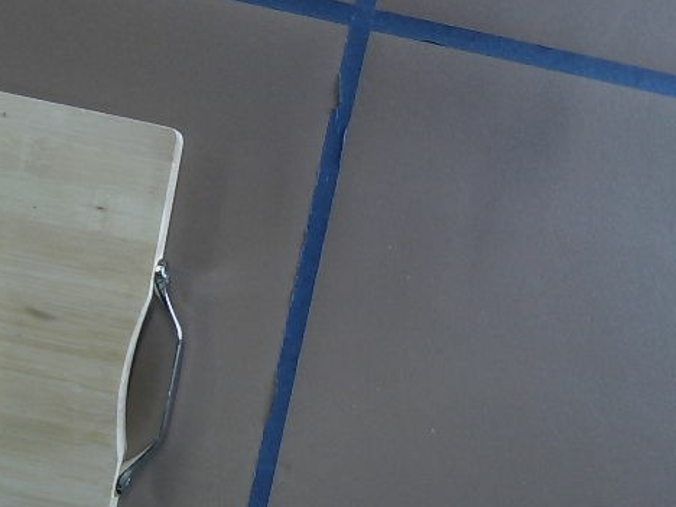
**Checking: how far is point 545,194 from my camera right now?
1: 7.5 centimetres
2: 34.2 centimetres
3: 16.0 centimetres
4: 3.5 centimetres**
2

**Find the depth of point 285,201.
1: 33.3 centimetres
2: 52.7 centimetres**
1

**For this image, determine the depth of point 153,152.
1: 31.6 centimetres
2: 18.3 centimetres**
1

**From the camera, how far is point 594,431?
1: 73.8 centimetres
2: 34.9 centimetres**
2

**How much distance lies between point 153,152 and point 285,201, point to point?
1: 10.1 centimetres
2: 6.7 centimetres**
2

